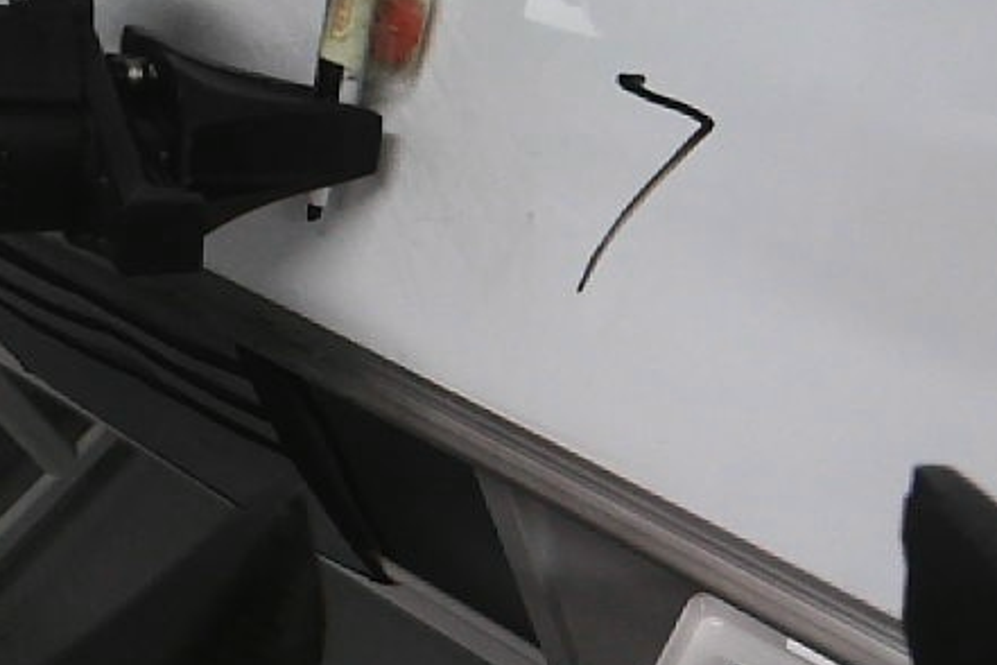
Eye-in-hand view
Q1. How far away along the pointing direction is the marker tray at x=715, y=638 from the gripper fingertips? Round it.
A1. 28 centimeters

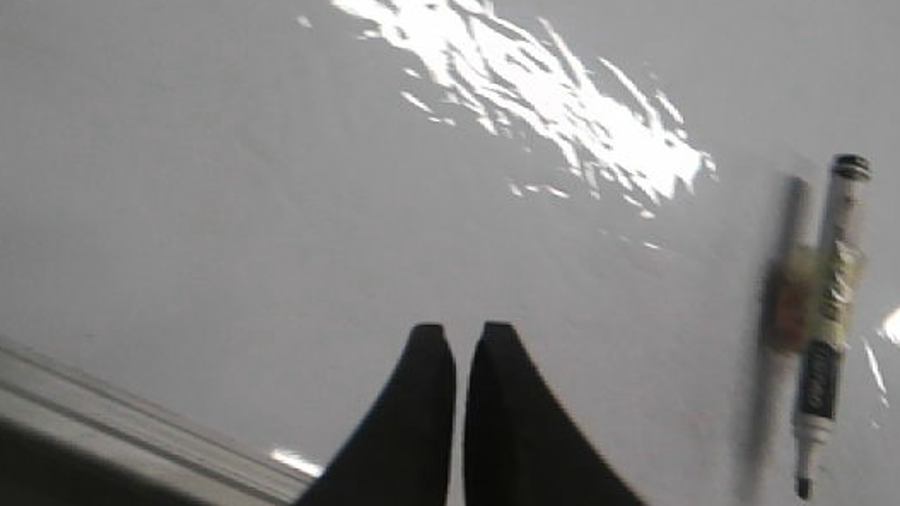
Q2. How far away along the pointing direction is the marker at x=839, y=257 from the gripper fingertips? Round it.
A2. 19 centimeters

